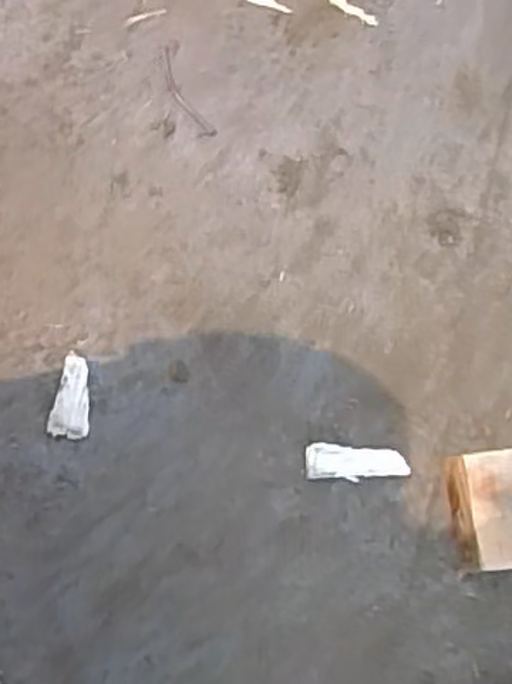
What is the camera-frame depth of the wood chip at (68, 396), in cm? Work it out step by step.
Edges: (77, 353), (66, 440)
Actual span parallel to the image plane ≈ 5.2 cm
Span in pixels = √((77 - 66)² + (440 - 353)²) = 88 px
Focal length ≈ 840 px
Depth = focal length · actual span / span in pixels = 840 · 5.2 / 88 = 49.6 cm
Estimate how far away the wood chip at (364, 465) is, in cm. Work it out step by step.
Edges: (304, 461), (411, 468)
Actual span parallel to the image plane ≈ 6.3 cm
Span in pixels = √((411 - 304)² + (468 - 461)²) = 107 px
Depth = focal length · actual span / span in pixels = 840 · 6.3 / 107 = 49.5 cm
